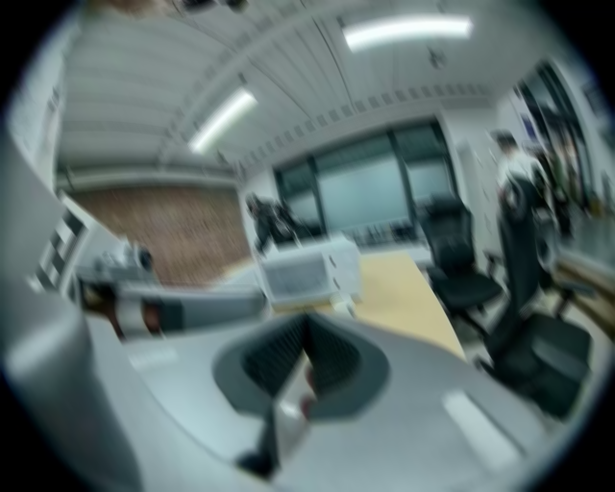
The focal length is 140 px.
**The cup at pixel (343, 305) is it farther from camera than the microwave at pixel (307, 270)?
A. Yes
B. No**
B

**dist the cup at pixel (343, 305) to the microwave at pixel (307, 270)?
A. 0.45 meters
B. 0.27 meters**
A

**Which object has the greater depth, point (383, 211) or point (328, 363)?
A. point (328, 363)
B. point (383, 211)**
B

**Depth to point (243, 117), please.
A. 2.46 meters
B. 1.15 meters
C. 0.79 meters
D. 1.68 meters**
D

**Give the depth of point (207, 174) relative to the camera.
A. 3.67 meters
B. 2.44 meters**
B

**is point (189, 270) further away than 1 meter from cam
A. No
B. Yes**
B

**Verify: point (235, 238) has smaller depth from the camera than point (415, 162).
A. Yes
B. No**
B

